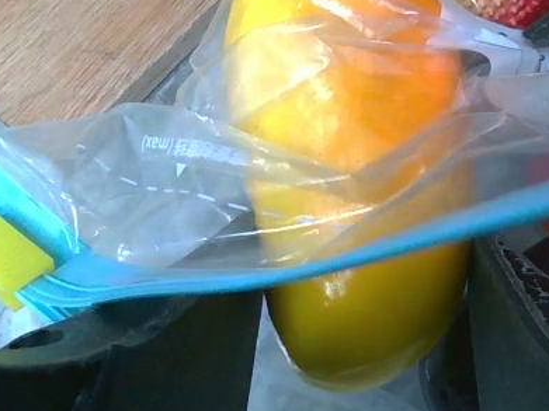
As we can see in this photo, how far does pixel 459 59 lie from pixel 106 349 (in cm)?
9.6

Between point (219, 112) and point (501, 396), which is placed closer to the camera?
point (501, 396)

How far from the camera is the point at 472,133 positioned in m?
0.129

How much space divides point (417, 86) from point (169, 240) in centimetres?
5.9

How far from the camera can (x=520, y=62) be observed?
0.143 meters

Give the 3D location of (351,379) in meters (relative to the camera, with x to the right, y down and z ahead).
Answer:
(0.017, 0.037, 0.131)

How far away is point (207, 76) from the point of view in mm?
137

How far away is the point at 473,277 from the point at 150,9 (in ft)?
0.547

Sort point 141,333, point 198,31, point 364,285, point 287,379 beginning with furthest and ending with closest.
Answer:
1. point 198,31
2. point 287,379
3. point 364,285
4. point 141,333

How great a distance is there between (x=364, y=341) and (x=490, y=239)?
0.033m

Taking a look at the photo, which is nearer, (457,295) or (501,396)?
(501,396)

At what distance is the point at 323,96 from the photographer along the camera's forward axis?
122 millimetres

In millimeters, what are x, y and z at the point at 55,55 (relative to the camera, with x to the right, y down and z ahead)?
(-75, -53, 225)

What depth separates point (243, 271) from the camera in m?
0.111

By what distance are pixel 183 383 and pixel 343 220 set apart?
0.048 m

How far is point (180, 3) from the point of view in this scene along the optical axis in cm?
22.8

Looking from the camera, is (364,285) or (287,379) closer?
(364,285)

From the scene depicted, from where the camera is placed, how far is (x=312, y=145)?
0.401 ft

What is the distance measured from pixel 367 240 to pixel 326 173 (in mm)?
16

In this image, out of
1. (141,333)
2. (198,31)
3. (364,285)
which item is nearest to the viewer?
(141,333)

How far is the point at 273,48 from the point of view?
0.126m

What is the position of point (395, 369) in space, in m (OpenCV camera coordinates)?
(0.026, 0.036, 0.132)

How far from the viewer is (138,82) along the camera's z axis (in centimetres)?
22.3
